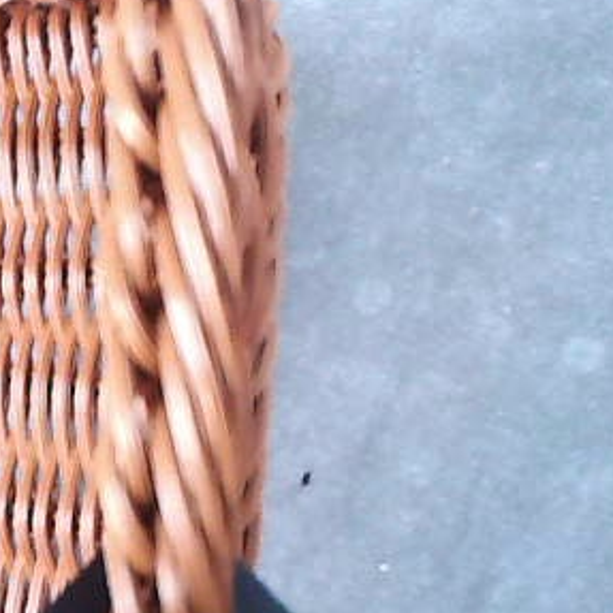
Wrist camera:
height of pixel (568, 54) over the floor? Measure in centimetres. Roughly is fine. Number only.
0
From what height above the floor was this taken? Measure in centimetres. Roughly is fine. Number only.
28
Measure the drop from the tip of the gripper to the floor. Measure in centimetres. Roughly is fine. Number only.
16
